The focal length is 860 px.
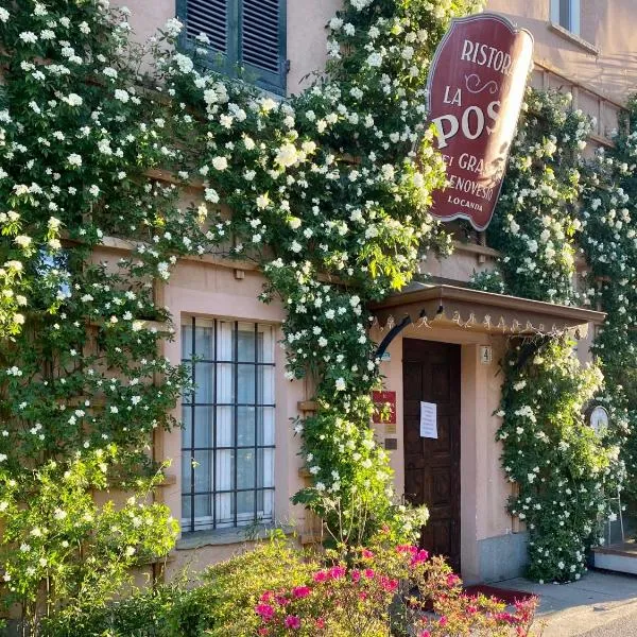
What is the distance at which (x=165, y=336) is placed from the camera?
6.13 metres

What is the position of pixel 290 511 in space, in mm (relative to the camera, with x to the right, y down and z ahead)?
(-230, 1574, 6988)

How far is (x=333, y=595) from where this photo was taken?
4.45 meters

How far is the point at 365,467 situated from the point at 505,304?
6.07 feet

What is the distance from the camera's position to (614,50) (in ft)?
37.2

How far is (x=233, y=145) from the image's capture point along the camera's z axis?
658 centimetres

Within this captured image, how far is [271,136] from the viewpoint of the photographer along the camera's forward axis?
692 cm

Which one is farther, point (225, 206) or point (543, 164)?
point (543, 164)

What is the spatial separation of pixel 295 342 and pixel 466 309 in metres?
1.44

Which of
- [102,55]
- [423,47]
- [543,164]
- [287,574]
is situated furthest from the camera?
[543,164]

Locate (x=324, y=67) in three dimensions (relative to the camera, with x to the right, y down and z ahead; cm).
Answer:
(5, -225, 766)

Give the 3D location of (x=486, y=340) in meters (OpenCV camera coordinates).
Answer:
(1.76, 0.23, 8.95)

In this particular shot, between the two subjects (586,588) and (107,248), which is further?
(586,588)

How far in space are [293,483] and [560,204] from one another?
15.5 feet

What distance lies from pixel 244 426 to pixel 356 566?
1825 millimetres

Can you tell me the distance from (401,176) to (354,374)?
1783 mm

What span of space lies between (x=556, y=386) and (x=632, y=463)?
220cm

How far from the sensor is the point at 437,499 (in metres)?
8.84

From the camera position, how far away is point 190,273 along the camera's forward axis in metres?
6.54

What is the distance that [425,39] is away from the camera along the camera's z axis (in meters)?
8.04

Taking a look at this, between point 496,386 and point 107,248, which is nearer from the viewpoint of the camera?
point 107,248

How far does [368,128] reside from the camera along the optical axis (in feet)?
24.8

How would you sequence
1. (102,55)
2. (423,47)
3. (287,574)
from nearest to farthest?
1. (287,574)
2. (102,55)
3. (423,47)
